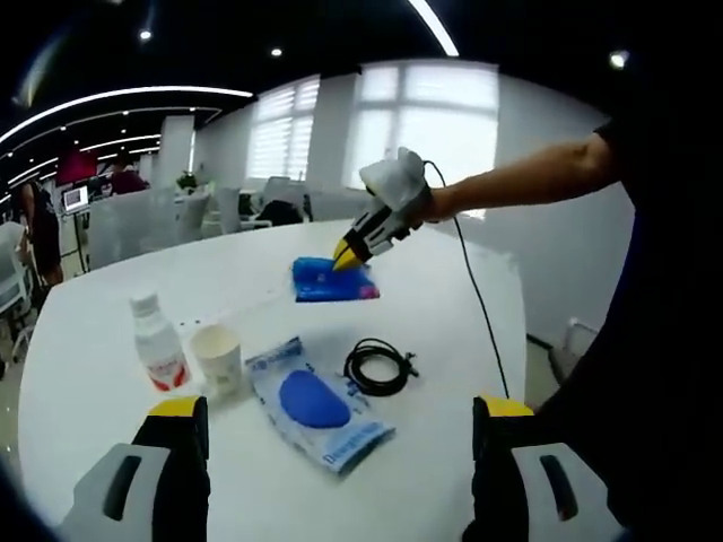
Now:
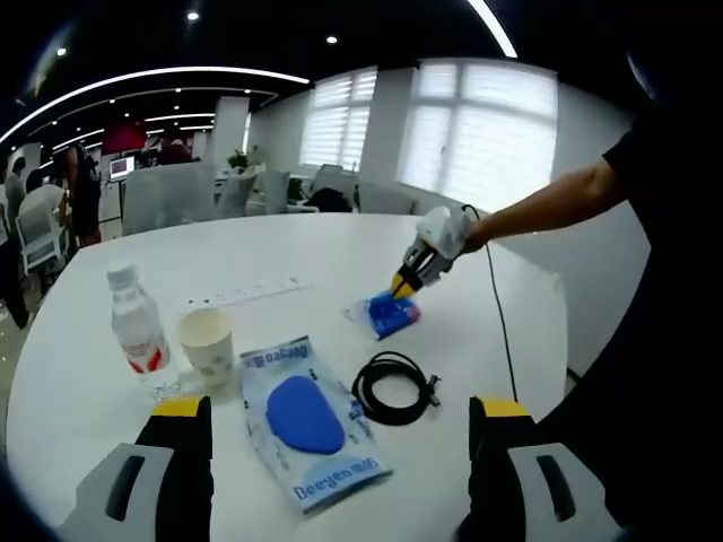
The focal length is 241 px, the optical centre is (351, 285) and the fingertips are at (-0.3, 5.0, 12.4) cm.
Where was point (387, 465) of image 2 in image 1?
[390, 425]
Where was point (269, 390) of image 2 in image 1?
[277, 385]
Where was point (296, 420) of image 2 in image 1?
[307, 405]
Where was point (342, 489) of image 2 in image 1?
[362, 448]
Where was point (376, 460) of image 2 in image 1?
[380, 422]
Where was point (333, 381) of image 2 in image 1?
[328, 370]
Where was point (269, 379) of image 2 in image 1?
[275, 377]
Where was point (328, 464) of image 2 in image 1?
[343, 433]
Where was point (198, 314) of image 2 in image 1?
[207, 330]
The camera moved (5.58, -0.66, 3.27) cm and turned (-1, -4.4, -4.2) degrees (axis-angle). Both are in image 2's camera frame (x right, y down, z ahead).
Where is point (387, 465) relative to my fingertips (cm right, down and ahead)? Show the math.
In image 1: (390, 425)
Lens distortion: too large to triangulate
Estimated depth ≈ 20.7 cm
Right of the camera ≈ 4.0 cm
Down from the camera ≈ 19.8 cm
From the fingertips = (right, down, depth) - fingertips = (4.0, 19.8, 20.7) - (-0.3, 5.0, 12.4) = (4.3, 14.8, 8.3) cm
Between the fingers? no
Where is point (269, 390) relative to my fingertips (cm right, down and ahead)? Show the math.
In image 1: (277, 385)
Lens distortion: too large to triangulate
Estimated depth ≈ 26.5 cm
Right of the camera ≈ -10.1 cm
Down from the camera ≈ 12.9 cm
From the fingertips = (right, down, depth) - fingertips = (-10.1, 12.9, 26.5) - (-0.3, 5.0, 12.4) = (-9.8, 7.9, 14.1) cm
Between the fingers? no
